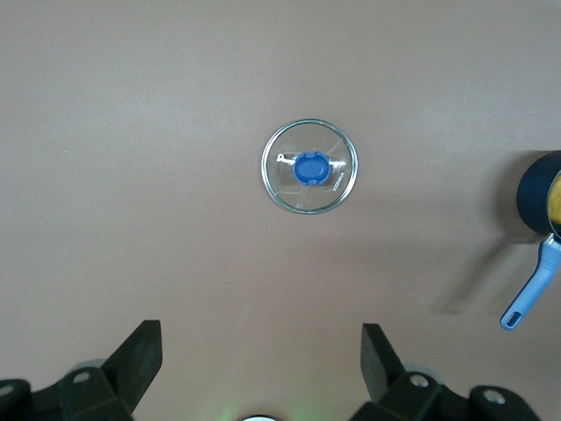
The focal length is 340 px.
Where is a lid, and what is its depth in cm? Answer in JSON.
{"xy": [308, 162], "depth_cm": 56.3}
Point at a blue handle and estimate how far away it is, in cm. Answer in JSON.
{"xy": [517, 317], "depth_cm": 57.7}
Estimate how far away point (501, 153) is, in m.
0.614
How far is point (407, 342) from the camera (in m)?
0.684
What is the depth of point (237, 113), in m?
0.605
